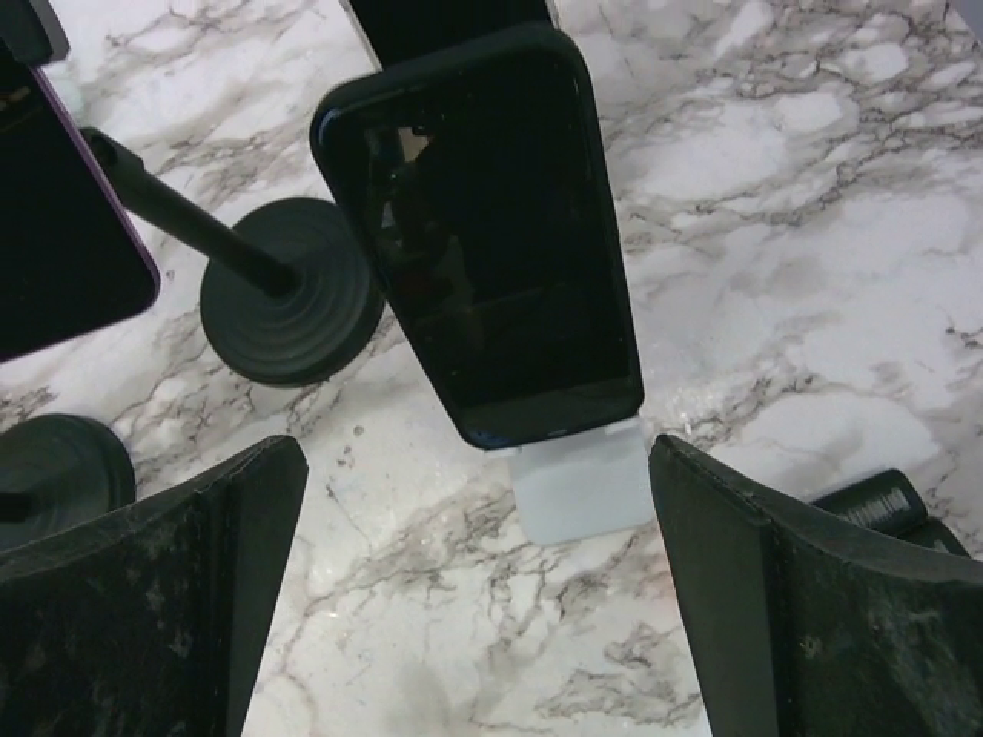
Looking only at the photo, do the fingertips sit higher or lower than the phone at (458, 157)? lower
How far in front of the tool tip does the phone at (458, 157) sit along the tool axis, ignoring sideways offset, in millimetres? 65
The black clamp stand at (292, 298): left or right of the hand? left
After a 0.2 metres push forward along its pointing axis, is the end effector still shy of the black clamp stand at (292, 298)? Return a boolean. false
